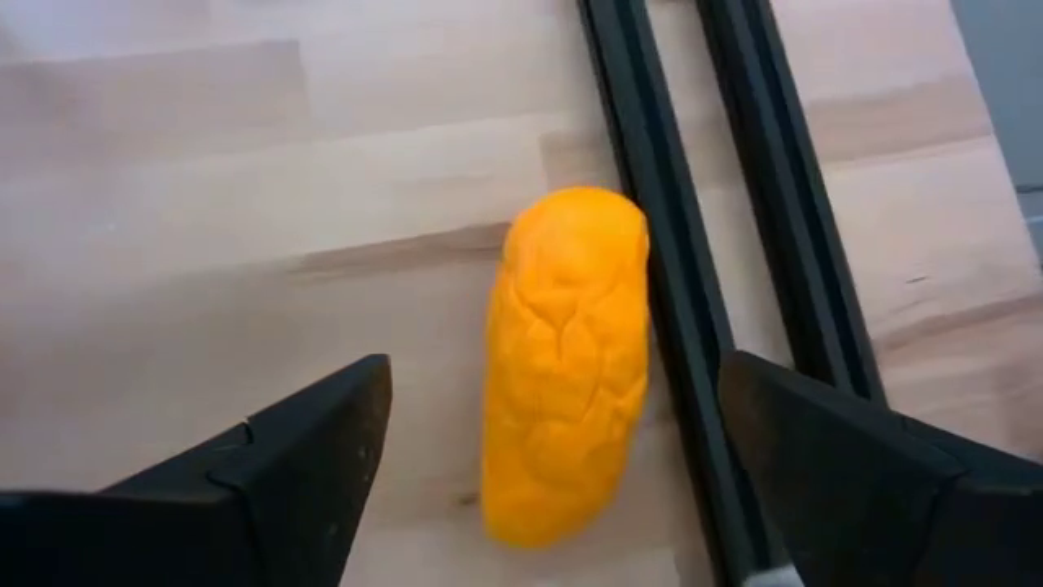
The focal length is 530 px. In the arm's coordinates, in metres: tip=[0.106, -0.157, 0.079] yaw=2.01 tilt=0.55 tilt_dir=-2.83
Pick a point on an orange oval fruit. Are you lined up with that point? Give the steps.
Orange oval fruit: at (564, 362)
Going straight down, the gripper lands at: (539, 384)
Offset right in the image ≈ 0.007 m
Offset up in the image ≈ 0.006 m
Image right, in the arm's axes = (cos(yaw), sin(yaw)) = (cos(2.01), sin(2.01)) = (-0.425, 0.905)
Image up, in the arm's axes = (-sin(yaw), cos(yaw)) = (-0.905, -0.425)
Move = offset right · image right + offset up · image up = 0.007 · (-0.425, 0.905) + 0.006 · (-0.905, -0.425) = (-0.008, 0.004) m
Target = tip + move = (0.106, -0.157) + (-0.008, 0.004) = (0.098, -0.153) m
Distance to move = √((-0.008)² + 0.004²) = 0.009 m
Lined up (within 0.02 m)? 0.009 < 0.02, so yes
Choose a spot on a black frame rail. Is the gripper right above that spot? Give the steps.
Black frame rail: at (662, 279)
Going straight down, the gripper lands at: (539, 384)
Offset right in the image ≈ 0.050 m
Offset up in the image ≈ 0.039 m
Image right, in the arm's axes = (cos(yaw), sin(yaw)) = (cos(2.01), sin(2.01)) = (-0.425, 0.905)
Image up, in the arm's axes = (-sin(yaw), cos(yaw)) = (-0.905, -0.425)
Move = offset right · image right + offset up · image up = 0.050 · (-0.425, 0.905) + 0.039 · (-0.905, -0.425) = (-0.057, 0.029) m
Target = tip + move = (0.106, -0.157) + (-0.057, 0.029) = (0.049, -0.128) m
Distance to move = √((-0.057)² + 0.029²) = 0.064 m
Lined up (within 0.02 m)? 0.064 ≥ 0.02, so no
